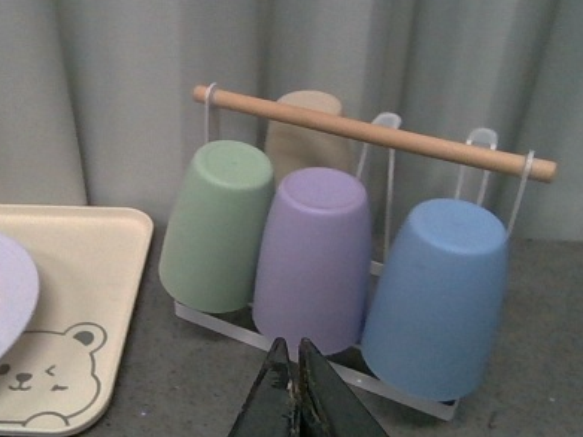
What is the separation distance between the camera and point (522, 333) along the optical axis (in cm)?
50.8

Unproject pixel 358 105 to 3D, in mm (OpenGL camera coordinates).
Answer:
(58, 100, -533)

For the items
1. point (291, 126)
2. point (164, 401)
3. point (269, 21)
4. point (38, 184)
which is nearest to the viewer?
point (164, 401)

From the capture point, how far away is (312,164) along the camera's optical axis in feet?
1.516

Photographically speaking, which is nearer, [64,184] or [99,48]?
[99,48]

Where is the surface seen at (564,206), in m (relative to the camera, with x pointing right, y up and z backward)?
(0.272, 0.012, -0.625)

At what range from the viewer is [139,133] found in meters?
0.549

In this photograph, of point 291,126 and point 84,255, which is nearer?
point 291,126

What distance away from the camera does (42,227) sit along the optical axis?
22.91 inches

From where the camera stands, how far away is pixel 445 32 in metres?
0.542

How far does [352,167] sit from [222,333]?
0.167 metres

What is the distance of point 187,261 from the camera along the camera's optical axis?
0.401m

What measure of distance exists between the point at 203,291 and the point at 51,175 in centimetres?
25.8

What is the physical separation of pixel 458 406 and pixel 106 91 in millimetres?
394

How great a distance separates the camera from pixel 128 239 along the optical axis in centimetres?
57.5

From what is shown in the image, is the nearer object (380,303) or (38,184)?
(380,303)

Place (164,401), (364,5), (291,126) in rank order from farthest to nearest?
(364,5)
(291,126)
(164,401)

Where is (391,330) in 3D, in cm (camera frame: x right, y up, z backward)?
(5.9, -6.7, -36.1)

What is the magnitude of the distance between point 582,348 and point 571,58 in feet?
0.853

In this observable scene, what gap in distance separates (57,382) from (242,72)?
30.0cm

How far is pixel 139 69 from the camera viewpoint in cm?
51.1

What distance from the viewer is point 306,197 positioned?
1.156 feet

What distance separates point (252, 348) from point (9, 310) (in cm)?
19.1
